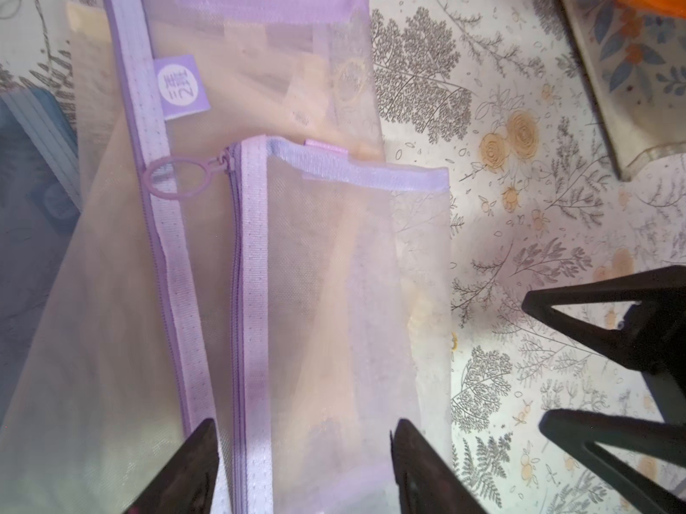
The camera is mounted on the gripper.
**Question:** What depth does the camera see the spot at pixel [58, 82] at (metres)?
**Answer:** 0.118 meters

**Question:** In the actual world, the spot at pixel [109, 362] is how far from the bigger pouch at pixel [108, 311] (metres)?
**Answer:** 0.022 meters

**Question:** Is it the bigger pouch at pixel [108, 311] or the spot at pixel [254, 76] that's farther from the camera?
**Answer:** The spot at pixel [254, 76]

**Question:** Looking at this photo, what's the depth of the spot at pixel [277, 19] (metres)?
**Answer:** 0.164 meters

